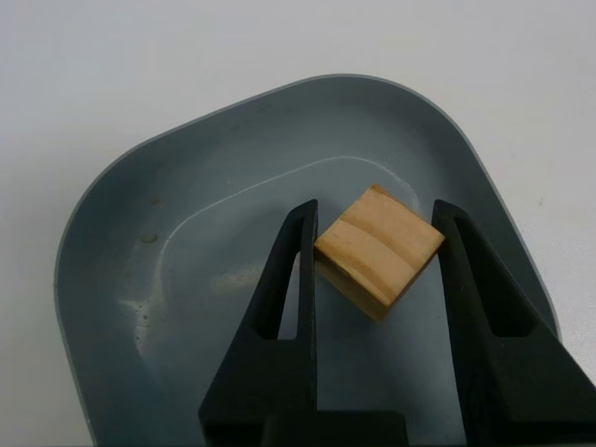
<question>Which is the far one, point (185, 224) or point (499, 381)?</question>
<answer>point (185, 224)</answer>
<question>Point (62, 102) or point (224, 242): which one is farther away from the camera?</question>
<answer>point (62, 102)</answer>
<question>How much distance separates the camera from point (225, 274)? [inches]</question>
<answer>5.8 inches</answer>
